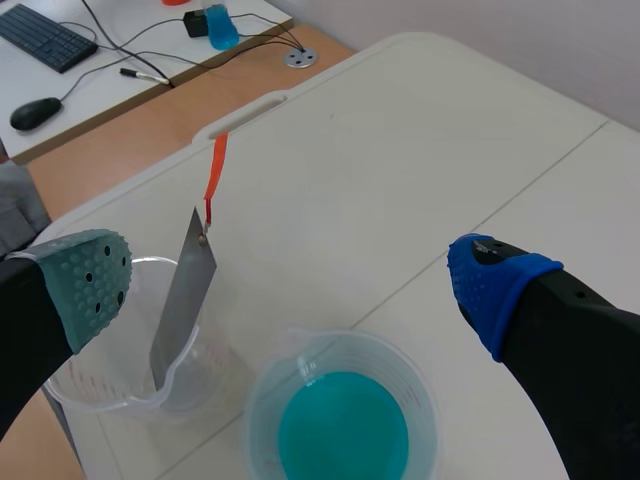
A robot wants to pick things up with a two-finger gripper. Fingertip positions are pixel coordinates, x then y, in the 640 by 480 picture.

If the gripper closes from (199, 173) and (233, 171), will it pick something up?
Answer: Yes

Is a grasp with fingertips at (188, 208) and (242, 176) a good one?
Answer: Yes

